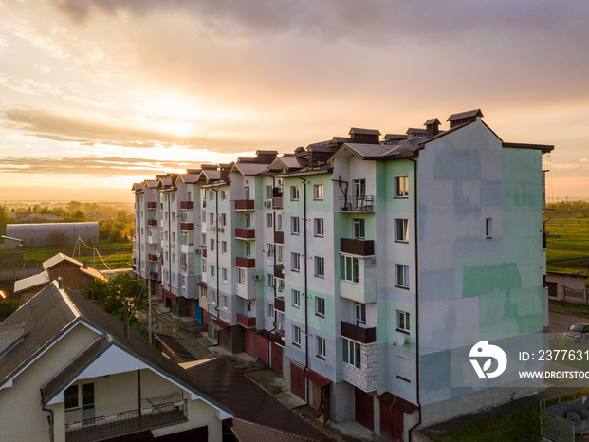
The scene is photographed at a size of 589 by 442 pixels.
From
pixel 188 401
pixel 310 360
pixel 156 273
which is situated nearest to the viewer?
pixel 188 401

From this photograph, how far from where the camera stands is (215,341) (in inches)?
1714

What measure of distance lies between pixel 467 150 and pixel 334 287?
11284 mm

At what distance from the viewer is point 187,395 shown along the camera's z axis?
15.6m

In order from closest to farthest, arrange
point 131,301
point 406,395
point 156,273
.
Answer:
point 406,395 < point 131,301 < point 156,273

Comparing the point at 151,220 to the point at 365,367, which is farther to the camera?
the point at 151,220

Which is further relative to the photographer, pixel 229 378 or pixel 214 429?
pixel 229 378

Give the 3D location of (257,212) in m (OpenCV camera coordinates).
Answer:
(-3.28, -0.71, 38.55)

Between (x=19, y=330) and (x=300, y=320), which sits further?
(x=300, y=320)

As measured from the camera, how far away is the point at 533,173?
1113 inches

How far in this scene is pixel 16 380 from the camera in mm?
14083

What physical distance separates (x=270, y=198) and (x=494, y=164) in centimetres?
1853

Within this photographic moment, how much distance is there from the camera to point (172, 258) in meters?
56.9

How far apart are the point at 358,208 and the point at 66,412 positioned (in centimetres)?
1730

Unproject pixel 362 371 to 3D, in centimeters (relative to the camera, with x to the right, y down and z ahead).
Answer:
(390, 858, 2466)

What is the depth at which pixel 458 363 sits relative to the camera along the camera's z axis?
2456 centimetres

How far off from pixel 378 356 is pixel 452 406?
4.94 m

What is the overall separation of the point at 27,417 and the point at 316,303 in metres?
17.5

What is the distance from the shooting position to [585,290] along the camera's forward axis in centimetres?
5293

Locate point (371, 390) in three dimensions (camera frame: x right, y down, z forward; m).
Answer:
(4.37, 9.61, 24.55)

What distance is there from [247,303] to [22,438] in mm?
25940

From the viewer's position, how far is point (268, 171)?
36660 millimetres

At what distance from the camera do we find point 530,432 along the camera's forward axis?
23.2 m
